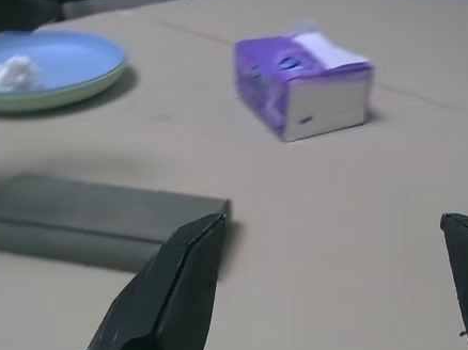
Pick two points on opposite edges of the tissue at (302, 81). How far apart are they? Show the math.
True span: about 13.7 cm
Edge pixels: (242, 96), (371, 66)
Span in the image = sqrt((371 - 242)^2 + (96 - 66)^2) = 132 px
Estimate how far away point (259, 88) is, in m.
0.409
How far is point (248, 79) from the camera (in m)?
0.425
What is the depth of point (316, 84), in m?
0.377
